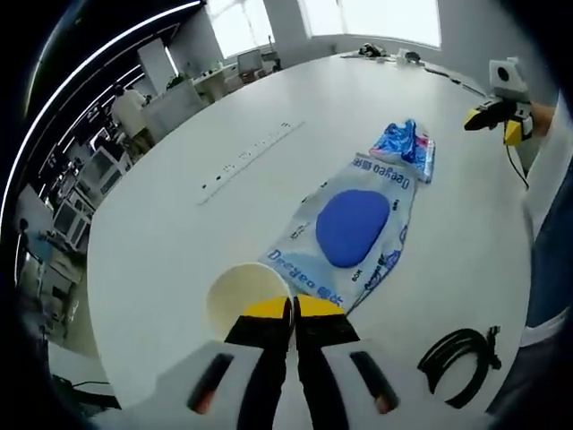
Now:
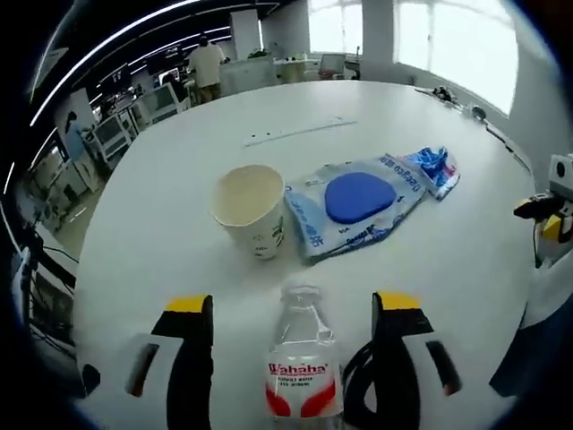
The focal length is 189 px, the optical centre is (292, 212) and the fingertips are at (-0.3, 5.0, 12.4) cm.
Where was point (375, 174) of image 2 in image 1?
[358, 186]
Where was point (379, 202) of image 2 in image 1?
[377, 222]
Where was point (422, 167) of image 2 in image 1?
[402, 156]
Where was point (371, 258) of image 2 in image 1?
[395, 292]
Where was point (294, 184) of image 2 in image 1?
[280, 245]
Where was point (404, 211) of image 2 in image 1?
[405, 220]
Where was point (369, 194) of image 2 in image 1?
[363, 216]
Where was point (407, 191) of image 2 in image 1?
[398, 191]
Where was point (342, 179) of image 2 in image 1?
[327, 210]
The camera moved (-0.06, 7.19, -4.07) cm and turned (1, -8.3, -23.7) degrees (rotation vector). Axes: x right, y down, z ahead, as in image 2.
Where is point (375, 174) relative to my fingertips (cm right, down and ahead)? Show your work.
Same point in image 1: (358, 186)
Lens distortion: too large to triangulate
Depth ≈ 26.5 cm
Right of the camera ≈ 12.7 cm
Down from the camera ≈ -5.9 cm
From the fingertips = (right, down, depth) - fingertips = (12.7, -5.9, 26.5) - (-0.3, 5.0, 12.4) = (13.0, -10.9, 14.1) cm
Between the fingers? no
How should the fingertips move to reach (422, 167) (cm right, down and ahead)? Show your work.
Same point in image 1: (402, 156)
Lens distortion: too large to triangulate
Depth ≈ 24.2 cm
Right of the camera ≈ 20.5 cm
Down from the camera ≈ -7.2 cm
From the fingertips = (right, down, depth) - fingertips = (20.5, -7.2, 24.2) - (-0.3, 5.0, 12.4) = (20.8, -12.2, 11.8) cm
Between the fingers? no
